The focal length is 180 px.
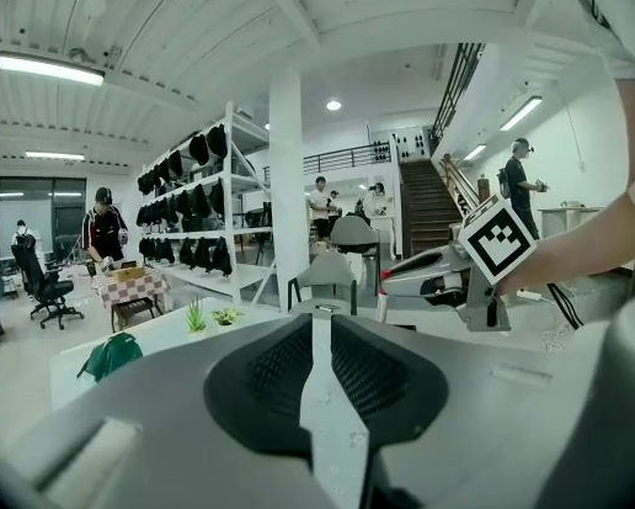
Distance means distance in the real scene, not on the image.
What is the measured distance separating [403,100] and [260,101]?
176.16 inches

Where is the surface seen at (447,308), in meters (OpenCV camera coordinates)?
(1.037, 0.466, 1.316)

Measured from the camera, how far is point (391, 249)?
2.994m

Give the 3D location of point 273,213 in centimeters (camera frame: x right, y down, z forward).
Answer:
(-37.1, -33.9, 151.9)

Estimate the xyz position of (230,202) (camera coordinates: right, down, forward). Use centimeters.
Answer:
(-59.5, -34.1, 116.8)

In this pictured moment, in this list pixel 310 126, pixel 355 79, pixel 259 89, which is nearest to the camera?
pixel 259 89

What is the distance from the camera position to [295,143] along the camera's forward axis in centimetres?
144.4

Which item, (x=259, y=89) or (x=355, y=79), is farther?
(x=355, y=79)

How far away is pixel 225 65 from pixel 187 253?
1.973 meters

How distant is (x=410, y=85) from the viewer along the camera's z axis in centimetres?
401.6

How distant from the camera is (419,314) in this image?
53.42 inches

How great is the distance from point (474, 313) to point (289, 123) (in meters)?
1.746

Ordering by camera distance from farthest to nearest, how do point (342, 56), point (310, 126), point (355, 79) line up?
point (310, 126), point (355, 79), point (342, 56)

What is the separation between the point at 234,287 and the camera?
1.257 meters

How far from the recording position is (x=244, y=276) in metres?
1.544

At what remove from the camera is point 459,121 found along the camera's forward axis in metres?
2.504

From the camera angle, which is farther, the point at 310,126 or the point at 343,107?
the point at 310,126

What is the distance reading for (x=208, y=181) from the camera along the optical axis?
1.176 metres

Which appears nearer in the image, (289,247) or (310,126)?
(289,247)

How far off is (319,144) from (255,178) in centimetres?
570.8

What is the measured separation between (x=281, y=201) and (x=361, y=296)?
3.879 feet

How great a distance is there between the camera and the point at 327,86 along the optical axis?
4328 millimetres

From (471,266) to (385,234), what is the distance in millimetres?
3537
